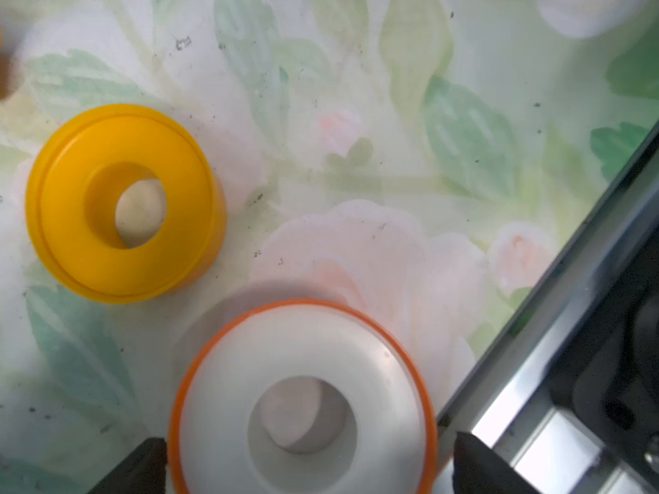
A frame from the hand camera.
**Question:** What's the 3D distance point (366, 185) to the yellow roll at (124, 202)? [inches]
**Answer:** ~3.4 in

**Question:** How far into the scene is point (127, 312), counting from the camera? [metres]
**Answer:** ~0.104 m

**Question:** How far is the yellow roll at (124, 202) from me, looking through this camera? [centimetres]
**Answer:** ~10.6 cm

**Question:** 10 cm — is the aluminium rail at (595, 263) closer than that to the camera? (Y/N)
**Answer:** N

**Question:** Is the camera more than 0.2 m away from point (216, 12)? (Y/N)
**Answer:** N

